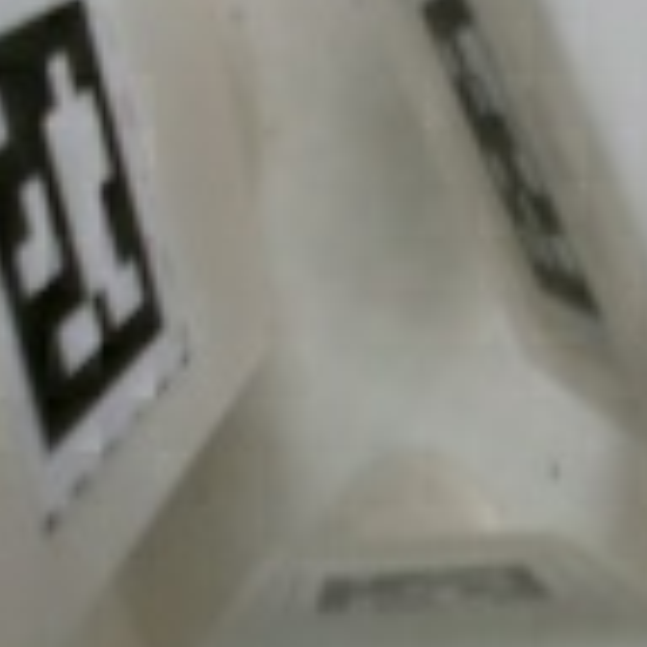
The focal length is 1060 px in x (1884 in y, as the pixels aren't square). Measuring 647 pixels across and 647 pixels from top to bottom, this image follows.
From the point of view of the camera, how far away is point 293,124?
6.05 inches

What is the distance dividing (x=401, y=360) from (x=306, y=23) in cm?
3.0

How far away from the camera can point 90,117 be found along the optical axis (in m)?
0.119

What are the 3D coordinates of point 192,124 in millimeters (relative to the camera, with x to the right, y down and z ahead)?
(-17, -14, 139)

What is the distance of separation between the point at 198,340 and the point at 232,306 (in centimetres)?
1.1

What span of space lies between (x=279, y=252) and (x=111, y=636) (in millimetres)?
39

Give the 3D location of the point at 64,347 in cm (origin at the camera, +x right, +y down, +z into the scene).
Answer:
(-2.5, 0.1, 10.6)

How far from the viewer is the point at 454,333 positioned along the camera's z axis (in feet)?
0.503

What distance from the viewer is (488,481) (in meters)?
0.156

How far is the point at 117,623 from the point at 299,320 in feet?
0.119

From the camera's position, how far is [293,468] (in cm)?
16.0

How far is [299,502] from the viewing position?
0.526 ft

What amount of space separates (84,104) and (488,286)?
0.199 feet

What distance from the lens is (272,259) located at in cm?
15.7

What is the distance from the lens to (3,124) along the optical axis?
0.105 m

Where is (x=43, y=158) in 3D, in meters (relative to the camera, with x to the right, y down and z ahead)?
(-0.028, -0.009, 0.110)

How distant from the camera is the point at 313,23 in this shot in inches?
5.96
